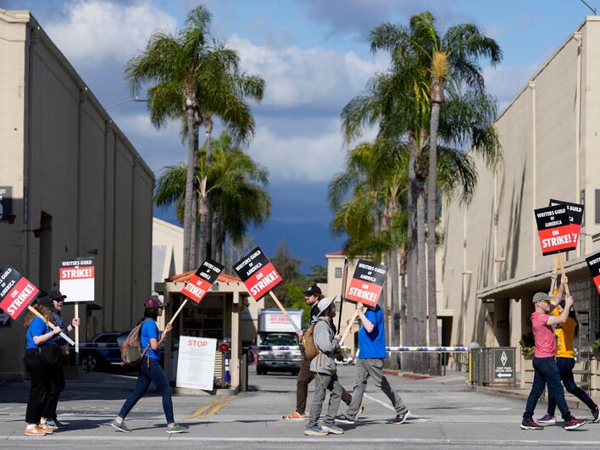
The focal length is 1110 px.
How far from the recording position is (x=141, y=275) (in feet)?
237

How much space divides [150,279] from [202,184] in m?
23.7

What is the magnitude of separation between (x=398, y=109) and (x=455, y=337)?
23965 mm

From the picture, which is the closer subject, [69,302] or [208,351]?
[69,302]

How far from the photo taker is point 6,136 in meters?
37.9

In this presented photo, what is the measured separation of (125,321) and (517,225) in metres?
26.3

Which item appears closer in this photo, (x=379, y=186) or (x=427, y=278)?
(x=427, y=278)

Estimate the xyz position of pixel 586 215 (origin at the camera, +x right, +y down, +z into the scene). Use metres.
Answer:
(9.40, -0.31, 36.42)

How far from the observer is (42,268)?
43554mm

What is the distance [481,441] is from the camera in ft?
45.3

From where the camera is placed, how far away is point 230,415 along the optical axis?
18.5 meters

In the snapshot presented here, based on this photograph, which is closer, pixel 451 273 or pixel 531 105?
pixel 531 105

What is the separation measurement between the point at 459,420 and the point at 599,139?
21.4 m

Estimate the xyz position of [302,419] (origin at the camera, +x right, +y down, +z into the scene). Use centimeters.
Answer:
(4, 294, 1686)

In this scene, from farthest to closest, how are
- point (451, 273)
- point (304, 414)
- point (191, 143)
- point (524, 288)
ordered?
point (451, 273) → point (191, 143) → point (524, 288) → point (304, 414)

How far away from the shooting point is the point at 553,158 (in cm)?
4073

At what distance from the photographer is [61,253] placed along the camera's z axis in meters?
45.5

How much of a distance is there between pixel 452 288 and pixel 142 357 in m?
53.5

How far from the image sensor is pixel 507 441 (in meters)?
13.7

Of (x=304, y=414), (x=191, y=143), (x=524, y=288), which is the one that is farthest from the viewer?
(x=191, y=143)

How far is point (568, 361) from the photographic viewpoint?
16.2 m

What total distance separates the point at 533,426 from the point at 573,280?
12.9 m

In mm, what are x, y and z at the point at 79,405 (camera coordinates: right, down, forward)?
(-4170, 3410, 21038)
